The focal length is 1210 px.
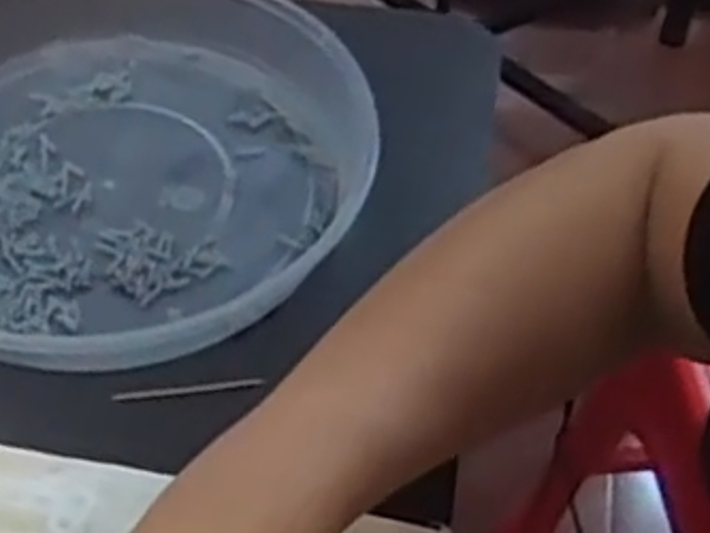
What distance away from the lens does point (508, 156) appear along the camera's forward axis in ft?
5.485

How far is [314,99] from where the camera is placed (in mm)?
570

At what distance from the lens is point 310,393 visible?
35.7cm

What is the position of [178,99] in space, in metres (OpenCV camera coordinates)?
(-0.086, -0.081, 0.590)

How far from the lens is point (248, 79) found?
1.959 feet

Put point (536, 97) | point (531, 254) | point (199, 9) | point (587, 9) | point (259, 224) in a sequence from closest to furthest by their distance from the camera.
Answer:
point (531, 254)
point (259, 224)
point (199, 9)
point (536, 97)
point (587, 9)

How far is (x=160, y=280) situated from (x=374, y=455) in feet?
0.633

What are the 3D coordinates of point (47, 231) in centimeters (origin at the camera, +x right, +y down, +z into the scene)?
(-13.3, -1.5, 52.3)

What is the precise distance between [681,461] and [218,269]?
475 millimetres

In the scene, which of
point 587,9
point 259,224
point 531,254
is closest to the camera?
point 531,254

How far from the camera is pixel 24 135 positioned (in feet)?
1.851

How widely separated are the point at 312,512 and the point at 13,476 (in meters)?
0.163

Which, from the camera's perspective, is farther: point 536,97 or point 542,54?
point 542,54

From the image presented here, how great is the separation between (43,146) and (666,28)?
1.536 metres

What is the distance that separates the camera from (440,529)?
43.6cm

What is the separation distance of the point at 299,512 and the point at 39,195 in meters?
0.269

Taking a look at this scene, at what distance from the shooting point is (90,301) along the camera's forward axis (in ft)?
1.656

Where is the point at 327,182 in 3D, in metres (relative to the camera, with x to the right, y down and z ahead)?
(-0.013, -0.038, 0.547)

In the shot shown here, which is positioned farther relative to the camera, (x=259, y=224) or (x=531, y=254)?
(x=259, y=224)

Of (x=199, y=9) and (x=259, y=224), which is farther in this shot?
(x=199, y=9)

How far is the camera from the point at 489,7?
181.8 cm

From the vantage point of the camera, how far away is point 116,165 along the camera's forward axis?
556mm

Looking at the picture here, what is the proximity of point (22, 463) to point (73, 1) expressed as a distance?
257mm
